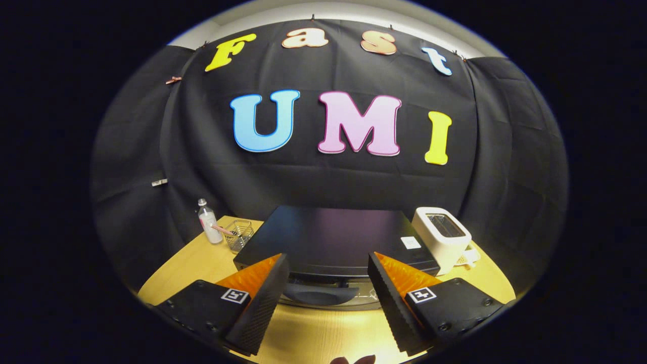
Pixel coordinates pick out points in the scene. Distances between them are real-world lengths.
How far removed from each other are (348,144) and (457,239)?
1.857 feet

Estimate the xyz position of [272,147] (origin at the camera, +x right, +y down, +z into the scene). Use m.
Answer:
(-0.239, -0.202, 0.667)

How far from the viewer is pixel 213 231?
440 mm

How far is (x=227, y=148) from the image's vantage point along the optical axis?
652mm

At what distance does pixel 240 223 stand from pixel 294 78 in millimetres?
765

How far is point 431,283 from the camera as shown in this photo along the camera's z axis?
73mm

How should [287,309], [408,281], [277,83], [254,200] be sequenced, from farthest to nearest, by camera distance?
1. [254,200]
2. [277,83]
3. [287,309]
4. [408,281]

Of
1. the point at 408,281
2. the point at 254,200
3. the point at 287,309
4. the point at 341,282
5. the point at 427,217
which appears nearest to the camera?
the point at 408,281

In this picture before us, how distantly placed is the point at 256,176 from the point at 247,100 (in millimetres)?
411

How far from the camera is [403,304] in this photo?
6.1 centimetres

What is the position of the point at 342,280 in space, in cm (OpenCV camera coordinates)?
(1.9, 14.2, 19.1)

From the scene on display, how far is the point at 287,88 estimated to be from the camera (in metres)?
0.578

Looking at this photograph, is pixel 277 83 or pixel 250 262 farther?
pixel 277 83

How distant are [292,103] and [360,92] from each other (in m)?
0.293

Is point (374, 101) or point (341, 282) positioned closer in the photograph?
point (341, 282)

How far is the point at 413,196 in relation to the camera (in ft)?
2.425

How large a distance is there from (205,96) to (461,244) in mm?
1215

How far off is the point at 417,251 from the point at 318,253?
0.164 m

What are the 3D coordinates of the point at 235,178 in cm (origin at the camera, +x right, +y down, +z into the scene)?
(-43.9, -5.4, 69.5)

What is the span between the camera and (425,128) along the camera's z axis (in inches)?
25.06

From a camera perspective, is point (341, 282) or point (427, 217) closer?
point (341, 282)

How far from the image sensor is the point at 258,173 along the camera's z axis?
700 mm

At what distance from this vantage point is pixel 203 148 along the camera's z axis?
2.044 ft
